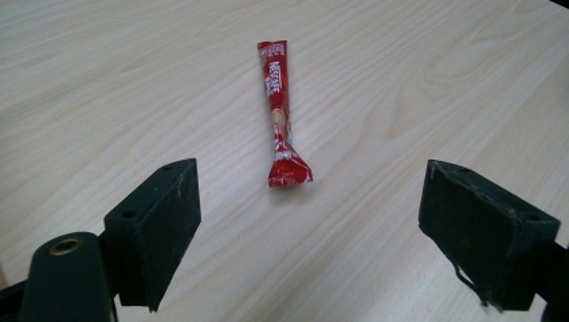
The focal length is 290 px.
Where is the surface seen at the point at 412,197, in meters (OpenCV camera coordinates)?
(0.086, 0.024, 0.194)

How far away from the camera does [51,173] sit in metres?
0.19

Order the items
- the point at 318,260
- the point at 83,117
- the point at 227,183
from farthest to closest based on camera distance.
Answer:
the point at 83,117 → the point at 227,183 → the point at 318,260

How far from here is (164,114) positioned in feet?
0.72

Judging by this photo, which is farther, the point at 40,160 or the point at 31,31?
the point at 31,31

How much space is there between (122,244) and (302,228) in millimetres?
126

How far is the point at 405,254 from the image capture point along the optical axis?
6.86 inches

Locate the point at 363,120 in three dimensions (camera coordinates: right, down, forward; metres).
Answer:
(0.061, -0.032, 0.227)

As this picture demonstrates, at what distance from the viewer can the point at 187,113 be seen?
0.729 feet

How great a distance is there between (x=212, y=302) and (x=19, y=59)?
0.26 metres

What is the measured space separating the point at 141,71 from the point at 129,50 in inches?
1.24

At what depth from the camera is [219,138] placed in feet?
0.69

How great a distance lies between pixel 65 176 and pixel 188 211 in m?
0.15

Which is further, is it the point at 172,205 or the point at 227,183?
the point at 227,183

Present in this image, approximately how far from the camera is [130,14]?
283 millimetres

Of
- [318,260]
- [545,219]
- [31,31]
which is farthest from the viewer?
[31,31]

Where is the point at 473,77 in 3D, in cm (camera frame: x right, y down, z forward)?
(17.0, -7.6, 26.1)

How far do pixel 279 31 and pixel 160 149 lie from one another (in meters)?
0.16

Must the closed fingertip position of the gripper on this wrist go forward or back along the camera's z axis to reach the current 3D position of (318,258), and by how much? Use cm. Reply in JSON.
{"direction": "forward", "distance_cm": 5.7}

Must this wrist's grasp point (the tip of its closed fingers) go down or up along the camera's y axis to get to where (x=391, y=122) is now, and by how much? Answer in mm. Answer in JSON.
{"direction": "up", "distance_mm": 37}

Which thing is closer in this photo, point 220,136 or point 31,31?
point 220,136

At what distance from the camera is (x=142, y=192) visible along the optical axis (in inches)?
2.98

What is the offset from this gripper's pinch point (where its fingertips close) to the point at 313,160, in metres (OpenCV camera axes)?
(0.011, -0.008, 0.092)

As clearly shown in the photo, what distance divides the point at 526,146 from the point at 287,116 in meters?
0.19

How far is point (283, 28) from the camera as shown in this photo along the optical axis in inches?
11.10

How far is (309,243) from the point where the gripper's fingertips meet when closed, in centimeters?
7.4

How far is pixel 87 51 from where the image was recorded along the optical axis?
0.830 feet
